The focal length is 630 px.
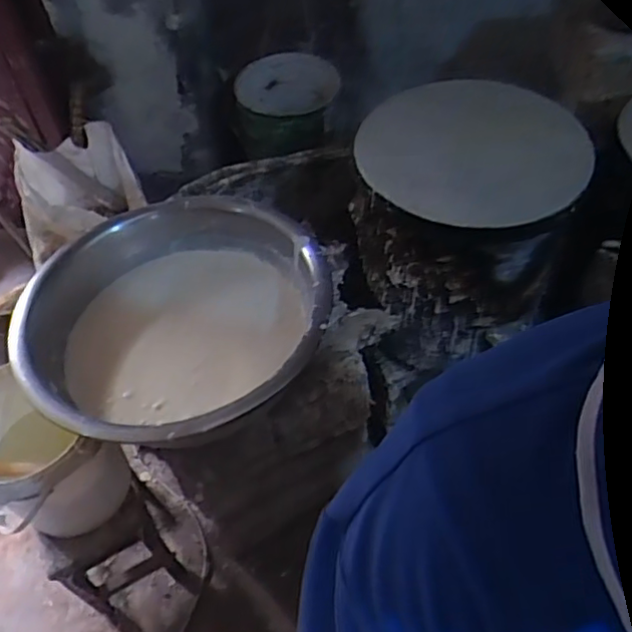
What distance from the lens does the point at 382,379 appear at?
140.1 cm

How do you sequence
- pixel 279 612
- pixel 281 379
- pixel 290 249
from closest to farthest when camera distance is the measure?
pixel 281 379, pixel 290 249, pixel 279 612

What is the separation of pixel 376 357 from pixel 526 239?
0.462 metres

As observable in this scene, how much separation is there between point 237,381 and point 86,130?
826 mm

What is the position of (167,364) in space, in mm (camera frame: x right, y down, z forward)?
(-255, 83, 1084)

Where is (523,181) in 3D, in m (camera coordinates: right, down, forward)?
(0.339, -0.221, 1.038)

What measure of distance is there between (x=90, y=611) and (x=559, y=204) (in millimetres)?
1354

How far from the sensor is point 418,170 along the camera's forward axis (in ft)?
3.429

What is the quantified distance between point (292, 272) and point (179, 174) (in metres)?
1.317

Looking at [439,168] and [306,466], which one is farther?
[306,466]

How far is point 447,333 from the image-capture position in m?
1.216

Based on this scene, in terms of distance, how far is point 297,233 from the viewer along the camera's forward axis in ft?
3.729

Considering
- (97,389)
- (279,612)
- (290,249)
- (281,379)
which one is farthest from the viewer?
(279,612)

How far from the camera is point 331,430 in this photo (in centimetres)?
124.6

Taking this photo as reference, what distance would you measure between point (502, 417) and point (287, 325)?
3.124 ft

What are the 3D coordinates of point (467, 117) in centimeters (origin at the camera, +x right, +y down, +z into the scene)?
(27.3, -35.6, 113.8)

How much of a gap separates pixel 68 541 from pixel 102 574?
0.258 metres

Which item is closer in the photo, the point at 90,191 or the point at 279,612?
the point at 279,612

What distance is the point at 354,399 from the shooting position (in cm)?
120.4

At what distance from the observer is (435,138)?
3.611 ft

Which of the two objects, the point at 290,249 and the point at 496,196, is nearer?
the point at 496,196

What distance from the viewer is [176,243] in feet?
4.103

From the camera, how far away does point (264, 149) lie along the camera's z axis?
1905 mm
